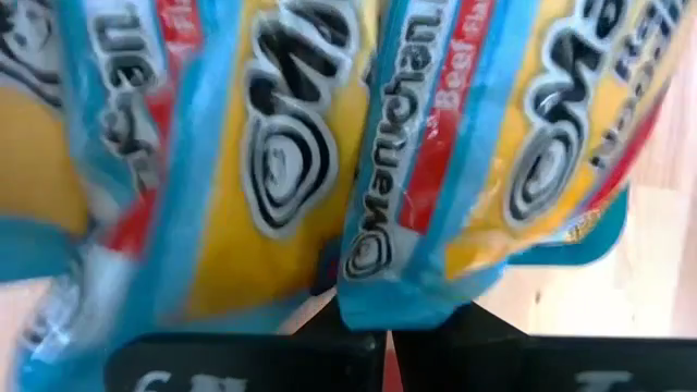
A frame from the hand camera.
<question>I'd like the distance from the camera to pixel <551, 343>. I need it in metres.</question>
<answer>About 0.035 metres</answer>
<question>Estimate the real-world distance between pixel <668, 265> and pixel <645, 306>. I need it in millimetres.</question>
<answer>About 30 millimetres</answer>
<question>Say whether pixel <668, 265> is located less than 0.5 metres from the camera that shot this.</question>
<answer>Yes</answer>
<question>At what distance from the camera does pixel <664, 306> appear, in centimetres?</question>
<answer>About 22.3 centimetres</answer>
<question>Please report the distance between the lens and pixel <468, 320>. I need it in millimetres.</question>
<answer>About 63 millimetres</answer>
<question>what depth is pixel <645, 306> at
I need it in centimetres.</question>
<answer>About 22.0 centimetres</answer>
